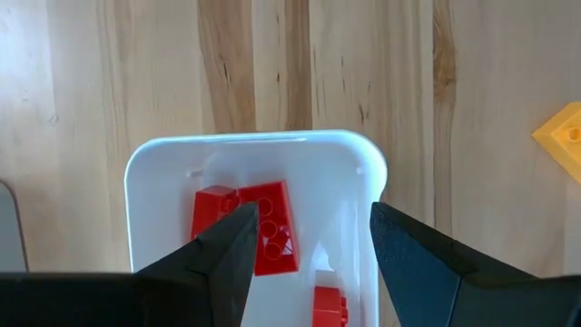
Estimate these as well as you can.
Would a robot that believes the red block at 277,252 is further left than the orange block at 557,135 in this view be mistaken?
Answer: no
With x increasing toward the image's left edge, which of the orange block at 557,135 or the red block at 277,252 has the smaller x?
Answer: the orange block
